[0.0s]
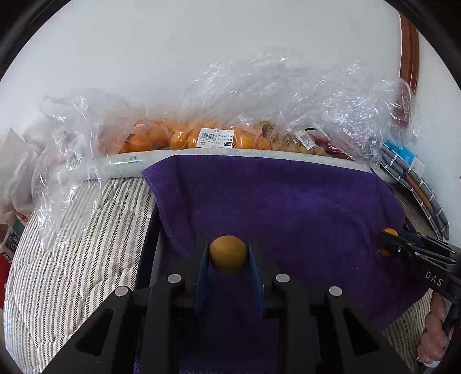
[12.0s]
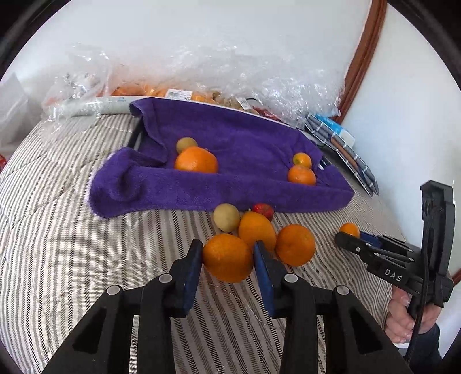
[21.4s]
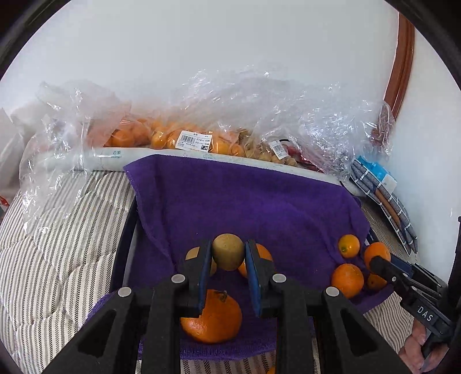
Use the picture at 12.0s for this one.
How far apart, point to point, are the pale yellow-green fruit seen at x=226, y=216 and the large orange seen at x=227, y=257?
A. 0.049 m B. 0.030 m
A
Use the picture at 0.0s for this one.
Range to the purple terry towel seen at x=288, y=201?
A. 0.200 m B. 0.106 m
A
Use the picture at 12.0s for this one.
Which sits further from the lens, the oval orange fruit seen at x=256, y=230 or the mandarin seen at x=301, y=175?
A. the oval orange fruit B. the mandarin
B
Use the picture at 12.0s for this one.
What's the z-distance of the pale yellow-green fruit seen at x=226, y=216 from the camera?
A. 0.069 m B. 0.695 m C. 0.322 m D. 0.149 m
D
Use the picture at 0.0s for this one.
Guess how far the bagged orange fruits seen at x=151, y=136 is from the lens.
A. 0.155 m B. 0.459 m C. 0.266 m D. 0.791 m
C
